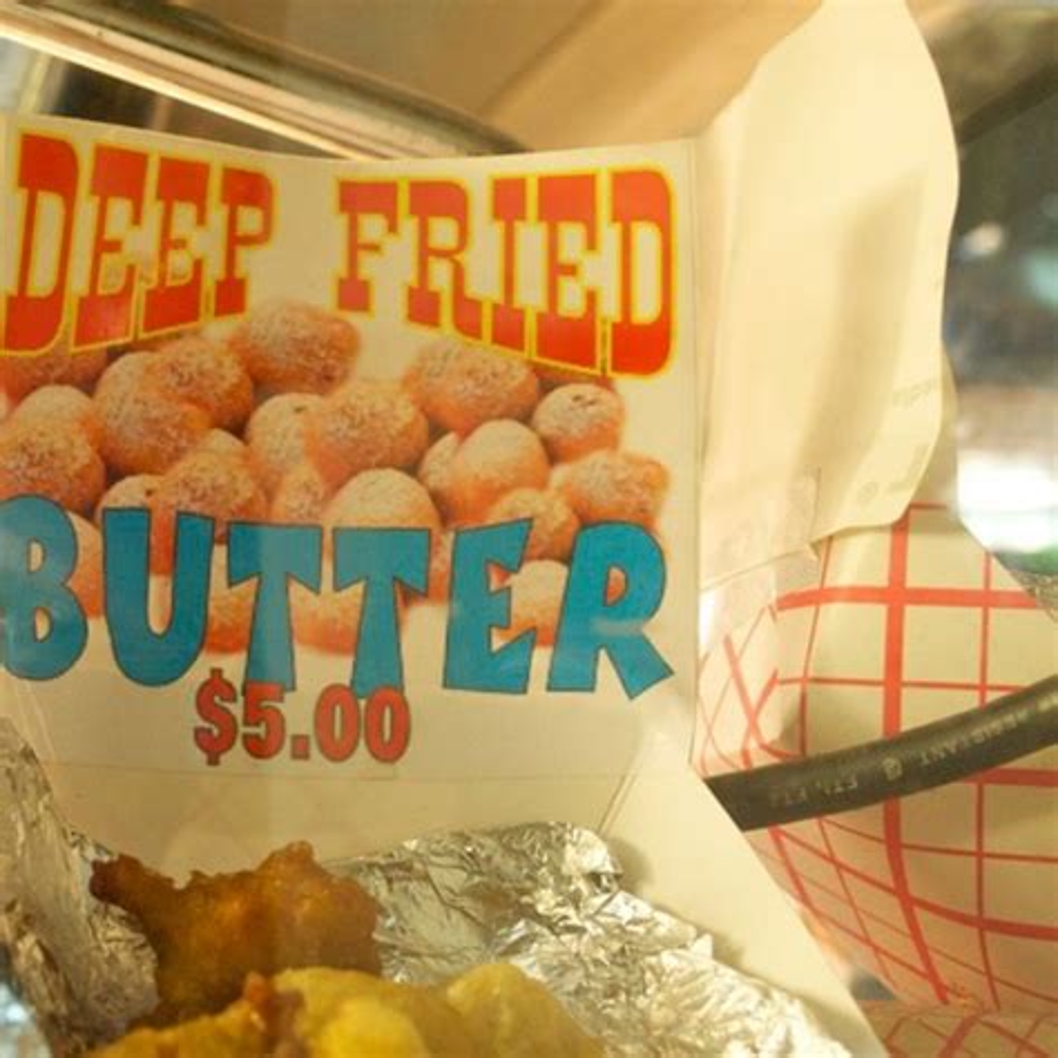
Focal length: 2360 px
What is the depth value of the fried food piece at 239,925? -> The camera is 19.9 inches from the fried food piece at 239,925.
So how far away from us is pixel 844,358 in this picture? -> 23.0 inches from the camera.
What's the as-the-crow-flies distance from the fried food piece at 239,925 to pixel 672,434? -> About 5.9 inches.
Estimate the distance between the camera and pixel 672,434. -> It's 21.7 inches away.
how far pixel 844,358 from pixel 989,719 -> Roughly 3.8 inches in a straight line.
How far off is pixel 989,719 from whoever took this picture? -> Maybe 21.9 inches.
Camera-to-pixel 405,335 range? -> Estimated at 22.1 inches.
